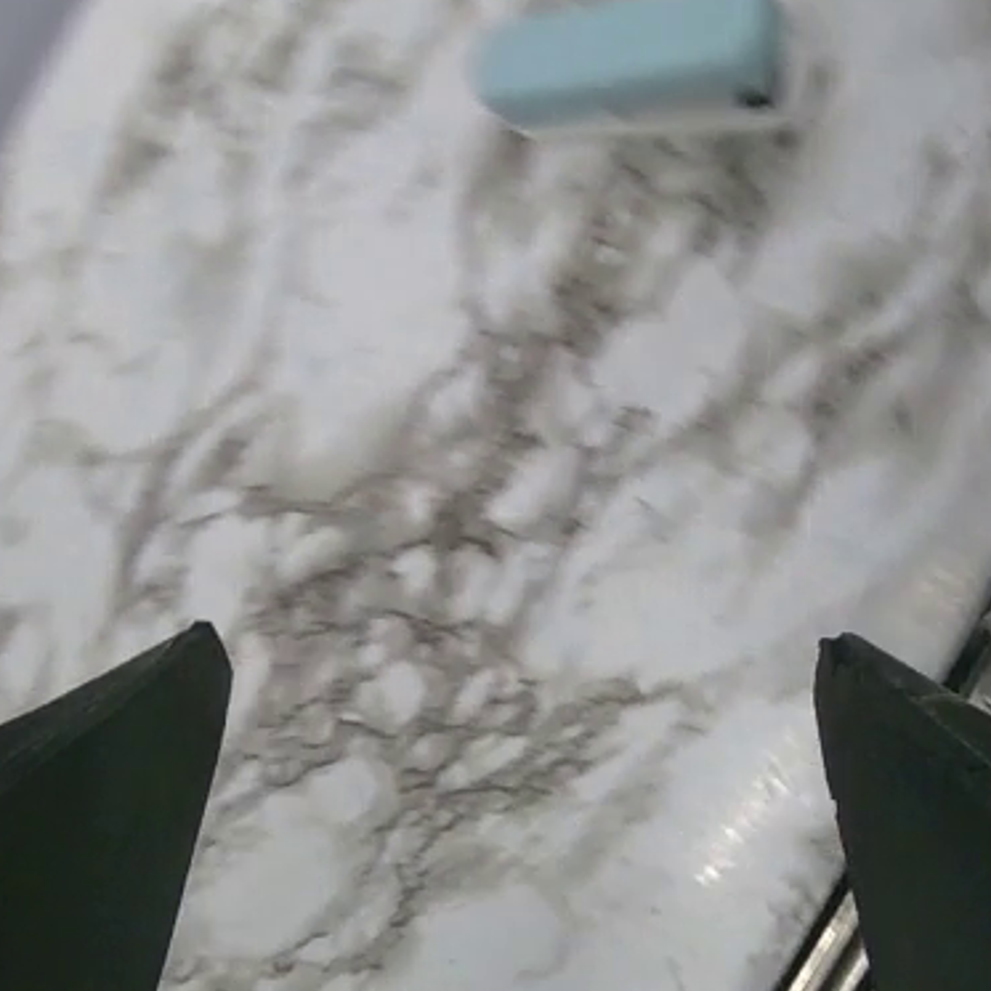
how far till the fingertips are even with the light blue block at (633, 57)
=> 220 millimetres
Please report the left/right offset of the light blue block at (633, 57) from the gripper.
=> right 27 millimetres
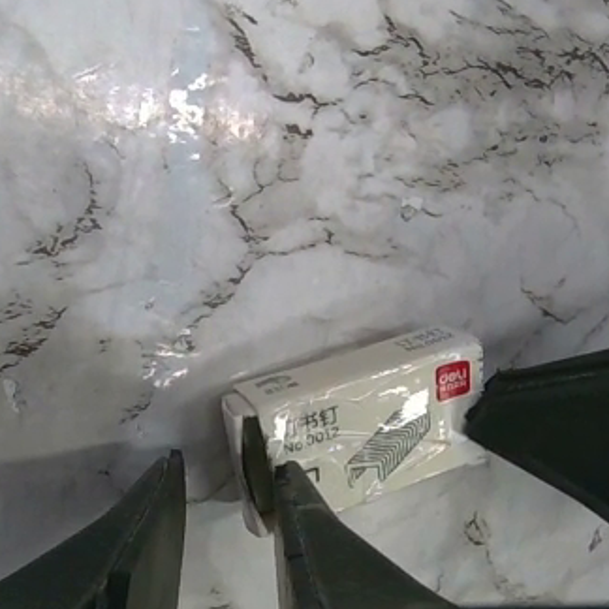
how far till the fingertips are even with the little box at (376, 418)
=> 18 millimetres
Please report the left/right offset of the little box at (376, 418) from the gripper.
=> right 33 millimetres
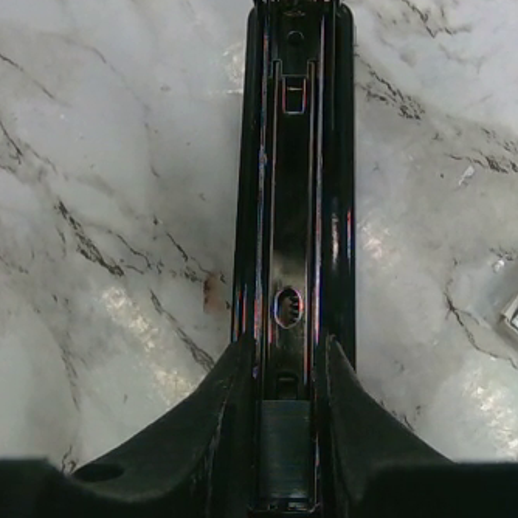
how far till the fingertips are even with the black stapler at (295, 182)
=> 32 millimetres
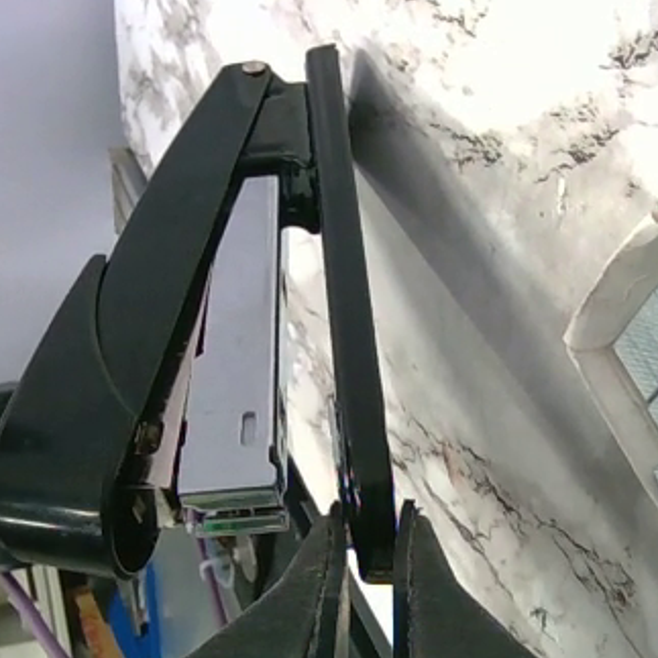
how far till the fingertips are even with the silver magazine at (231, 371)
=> 33 millimetres
